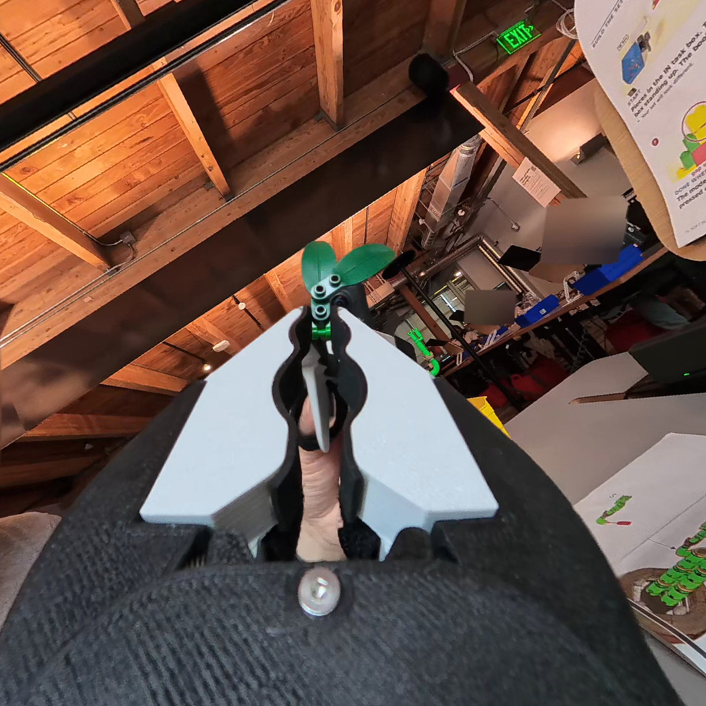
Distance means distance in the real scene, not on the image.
* **spatial distance point 107,56 to point 32,268:** 6.7 ft
* **est. distance point 303,8 to point 207,242:** 6.3 ft
* **depth of point 303,8:** 8.2 ft
* **point 89,328 z distance from camera:** 10.0 ft
* **point 573,344 observed depth:** 10.5 ft
* **direct distance point 198,461–point 89,328:** 12.4 ft
